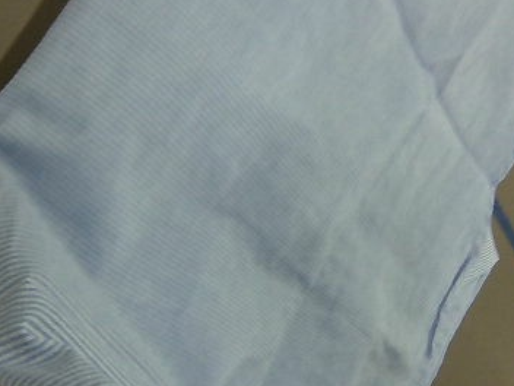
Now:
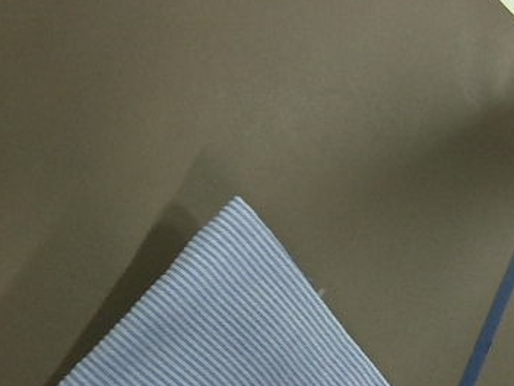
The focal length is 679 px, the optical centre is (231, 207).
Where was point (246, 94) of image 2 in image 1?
out of view
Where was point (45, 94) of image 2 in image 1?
out of view
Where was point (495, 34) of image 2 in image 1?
out of view
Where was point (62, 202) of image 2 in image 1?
out of view
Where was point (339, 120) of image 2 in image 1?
out of view
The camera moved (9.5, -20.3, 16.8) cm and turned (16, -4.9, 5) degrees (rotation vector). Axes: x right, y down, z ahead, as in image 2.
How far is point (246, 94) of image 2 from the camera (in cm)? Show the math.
Match in image 1: out of view, so can't triangulate
Depth ≈ 28.2 cm
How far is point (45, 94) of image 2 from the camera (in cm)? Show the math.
Match in image 1: out of view, so can't triangulate
Depth ≈ 23.6 cm
